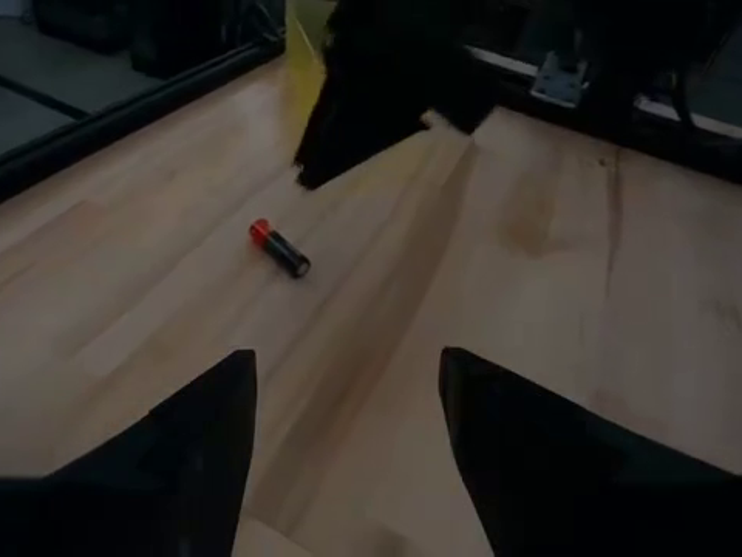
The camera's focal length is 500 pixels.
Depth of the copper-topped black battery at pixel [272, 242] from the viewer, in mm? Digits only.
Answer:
326
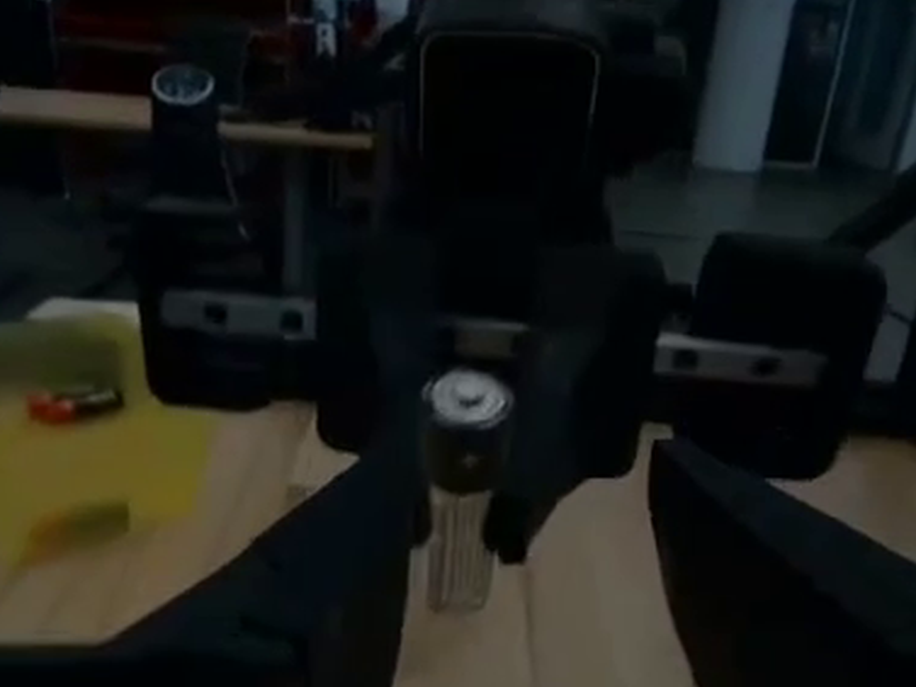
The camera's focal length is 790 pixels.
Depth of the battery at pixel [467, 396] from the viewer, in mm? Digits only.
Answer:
97
